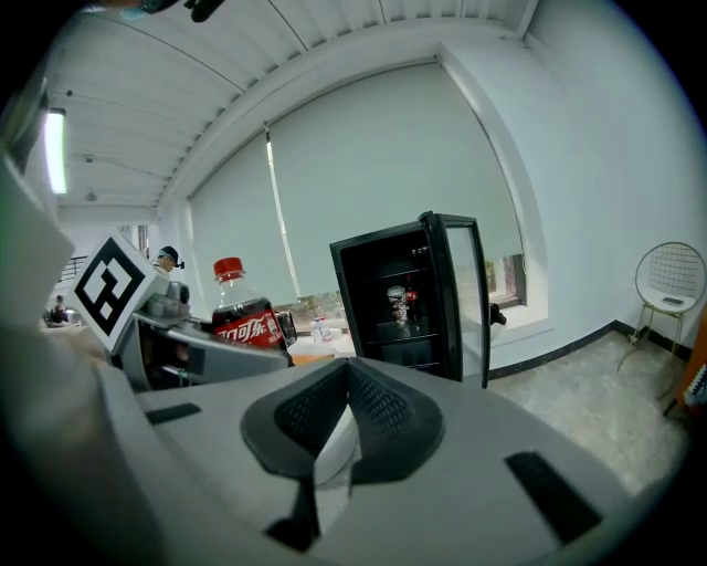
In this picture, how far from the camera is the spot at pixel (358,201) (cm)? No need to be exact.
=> About 114cm.
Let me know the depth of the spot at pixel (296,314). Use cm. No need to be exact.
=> Maybe 161cm.
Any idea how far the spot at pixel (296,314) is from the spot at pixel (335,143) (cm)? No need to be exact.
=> Roughly 159cm in a straight line.
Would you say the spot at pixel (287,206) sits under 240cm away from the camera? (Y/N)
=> Y
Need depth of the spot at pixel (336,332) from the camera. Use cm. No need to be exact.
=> About 135cm.
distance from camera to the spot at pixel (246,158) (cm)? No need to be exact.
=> It's 139cm away.
